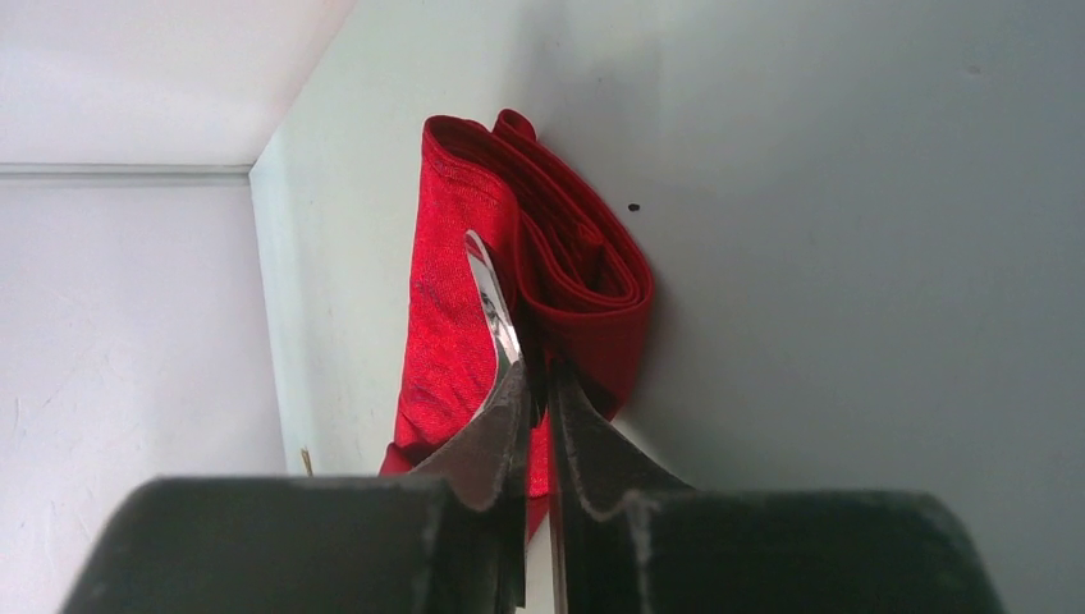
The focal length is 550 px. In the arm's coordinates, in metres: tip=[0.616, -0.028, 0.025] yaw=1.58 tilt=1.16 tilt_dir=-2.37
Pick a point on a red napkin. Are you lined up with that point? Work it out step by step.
Red napkin: at (503, 191)
Where the gripper would land if lowered straight down: (576, 363)
Gap right in the image ≈ 0.003 m
Gap up in the image ≈ 0.047 m
Image right, in the arm's axes = (cos(yaw), sin(yaw)) = (cos(1.58), sin(1.58)) = (-0.009, 1.000)
Image up, in the arm's axes = (-sin(yaw), cos(yaw)) = (-1.000, -0.009)
Move = gap right × image right + gap up × image up = 0.003 × (-0.009, 1.000) + 0.047 × (-1.000, -0.009) = (-0.047, 0.003) m
New position = tip + move = (0.616, -0.028) + (-0.047, 0.003) = (0.569, -0.025) m
Length of the move = √((-0.047)² + 0.003²) = 0.047 m
Lined up (within 0.02 m)? 0.047 ≥ 0.02, so no
